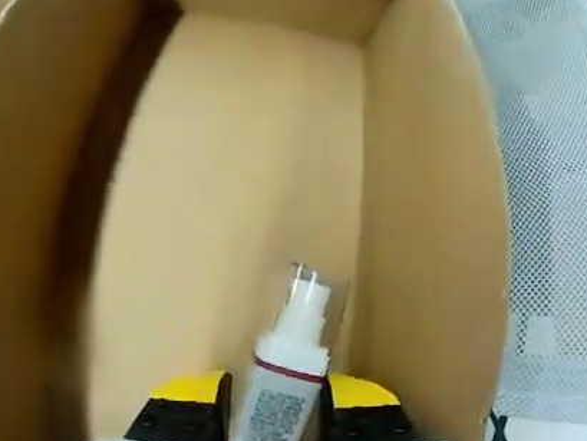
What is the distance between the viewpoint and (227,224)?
135 mm

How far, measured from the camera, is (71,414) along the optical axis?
95 mm

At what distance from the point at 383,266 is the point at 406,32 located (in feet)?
0.367

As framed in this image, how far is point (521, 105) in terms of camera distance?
8.08 inches

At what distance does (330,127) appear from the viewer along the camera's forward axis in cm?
15.9

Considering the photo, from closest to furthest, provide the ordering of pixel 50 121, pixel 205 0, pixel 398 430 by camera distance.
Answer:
pixel 398 430 < pixel 50 121 < pixel 205 0

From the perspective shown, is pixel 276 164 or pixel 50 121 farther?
pixel 276 164

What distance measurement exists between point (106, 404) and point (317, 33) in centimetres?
24.1

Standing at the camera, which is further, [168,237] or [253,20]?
[253,20]

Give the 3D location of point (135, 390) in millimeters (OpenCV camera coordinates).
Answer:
(-72, 77, 109)

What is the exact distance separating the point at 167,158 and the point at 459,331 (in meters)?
0.138

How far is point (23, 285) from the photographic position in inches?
3.28

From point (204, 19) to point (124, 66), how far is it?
61 mm

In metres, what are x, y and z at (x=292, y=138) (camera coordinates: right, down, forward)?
(0.000, -0.042, 0.151)

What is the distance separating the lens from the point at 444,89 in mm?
92

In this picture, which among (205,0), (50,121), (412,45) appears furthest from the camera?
(205,0)

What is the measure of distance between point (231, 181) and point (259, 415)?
10.1cm

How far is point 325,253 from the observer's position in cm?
14.3

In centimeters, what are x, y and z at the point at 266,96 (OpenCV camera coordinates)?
(-1.4, -6.7, 15.4)

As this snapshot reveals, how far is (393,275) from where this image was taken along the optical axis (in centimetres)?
11.1

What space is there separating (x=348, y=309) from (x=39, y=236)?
145 millimetres

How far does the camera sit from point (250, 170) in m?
0.143

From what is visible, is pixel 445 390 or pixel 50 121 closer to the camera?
pixel 445 390
